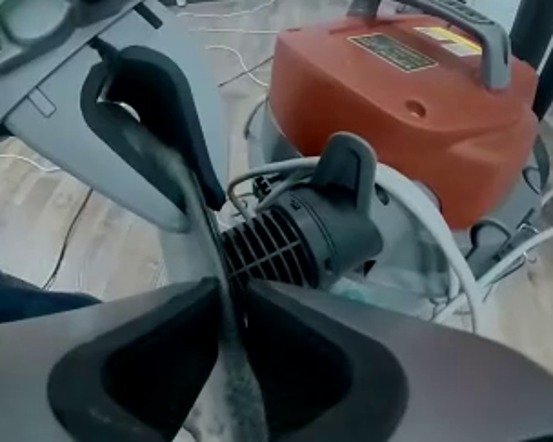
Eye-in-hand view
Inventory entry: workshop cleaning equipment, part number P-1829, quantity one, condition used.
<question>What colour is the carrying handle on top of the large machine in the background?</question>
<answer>Grey</answer>
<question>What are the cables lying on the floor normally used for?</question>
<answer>Carrying electrical power or signals</answer>
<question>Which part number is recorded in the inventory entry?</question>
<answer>P-1829</answer>
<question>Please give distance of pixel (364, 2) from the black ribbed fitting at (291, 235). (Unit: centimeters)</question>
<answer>20.9 cm</answer>
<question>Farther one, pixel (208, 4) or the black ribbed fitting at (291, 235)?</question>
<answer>pixel (208, 4)</answer>
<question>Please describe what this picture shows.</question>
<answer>A gripper with black-padded fingers is positioned near a black slotted fitting, with an orange and grey machine resembling a vacuum cleaner and several cables on a light wood-look floor behind it.</answer>
